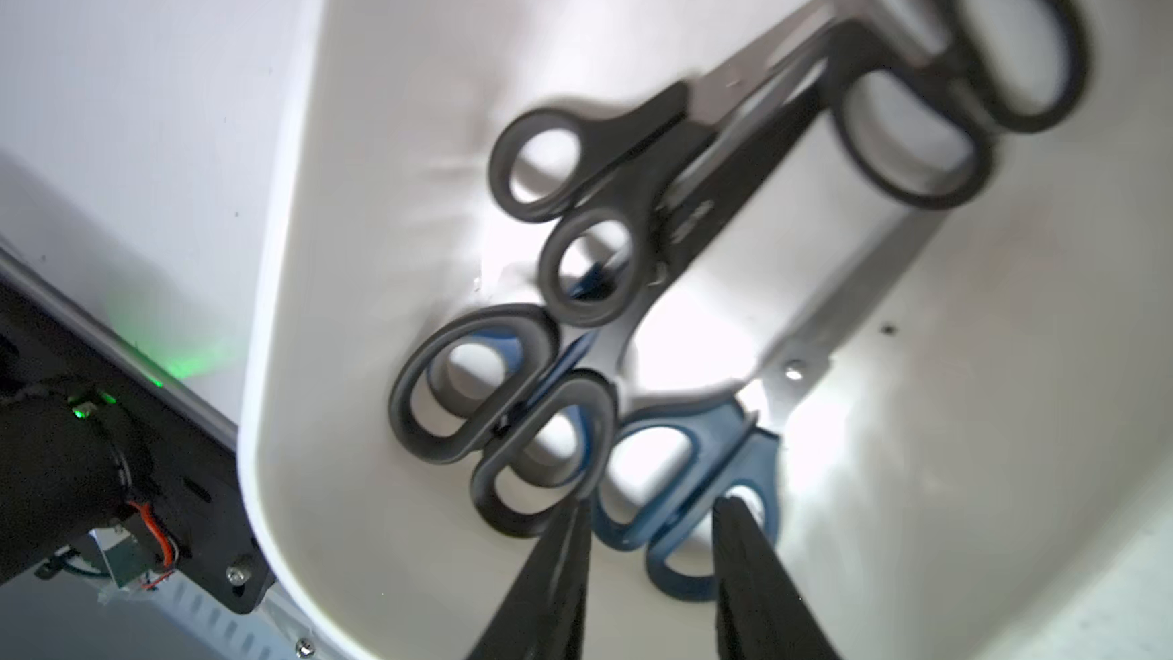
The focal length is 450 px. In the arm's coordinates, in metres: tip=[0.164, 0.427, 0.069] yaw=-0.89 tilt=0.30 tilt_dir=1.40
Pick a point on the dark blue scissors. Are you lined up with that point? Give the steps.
Dark blue scissors: at (705, 474)
Spot straight below the gripper: (680, 386)
Offset right in the image ≈ 0.010 m
Offset up in the image ≈ -0.026 m
Image right, in the arm's axes = (cos(yaw), sin(yaw)) = (cos(-0.89), sin(-0.89)) = (0.629, -0.777)
Image up, in the arm's axes = (-sin(yaw), cos(yaw)) = (0.777, 0.629)
Move = offset right * image right + offset up * image up = 0.010 * (0.629, -0.777) + (-0.026) * (0.777, 0.629) = (-0.014, -0.024) m
New position = tip + move = (0.164, 0.427) + (-0.014, -0.024) = (0.150, 0.403) m
Distance to move = sqrt((-0.014)^2 + (-0.024)^2) = 0.028 m
Lined up (within 0.02 m)? 0.028 >= 0.02, so no
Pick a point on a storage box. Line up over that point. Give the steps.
Storage box: at (314, 212)
Spot straight below the gripper: (680, 386)
Offset right in the image ≈ -0.074 m
Offset up in the image ≈ 0.058 m
Image right, in the arm's axes = (cos(yaw), sin(yaw)) = (cos(-0.89), sin(-0.89)) = (0.629, -0.777)
Image up, in the arm's axes = (-sin(yaw), cos(yaw)) = (0.777, 0.629)
Move = offset right * image right + offset up * image up = -0.074 * (0.629, -0.777) + 0.058 * (0.777, 0.629) = (-0.001, 0.094) m
New position = tip + move = (0.164, 0.427) + (-0.001, 0.094) = (0.163, 0.521) m
Distance to move = sqrt((-0.001)^2 + 0.094^2) = 0.094 m
Lined up already (within 0.02 m)? 0.094 >= 0.02, so no
